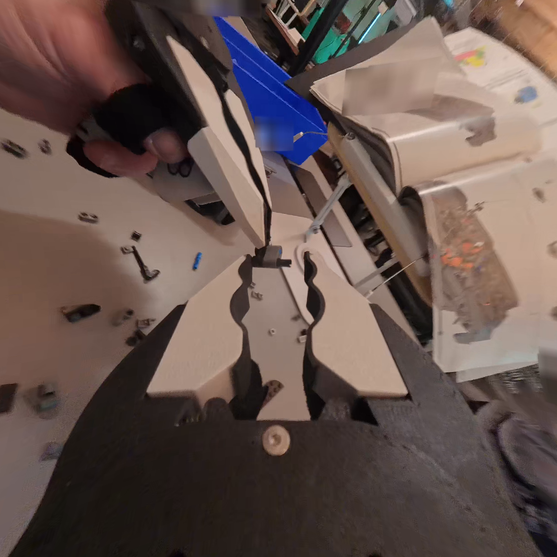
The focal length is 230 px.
1. What is the distance between the camera and the spot at x=209, y=69?
a: 0.23 m b: 0.14 m c: 0.38 m d: 0.09 m
b: 0.14 m
2. depth from camera for the spot at x=471, y=197
a: 0.43 m b: 0.24 m
b: 0.24 m
3. Out of the spot at x=300, y=204 and the spot at x=457, y=72, which one is the farther away?
a: the spot at x=457, y=72 b: the spot at x=300, y=204
b: the spot at x=300, y=204
4. From where the camera stands, is the spot at x=485, y=2 or the spot at x=273, y=52 closer?
a: the spot at x=485, y=2 b: the spot at x=273, y=52
b: the spot at x=273, y=52
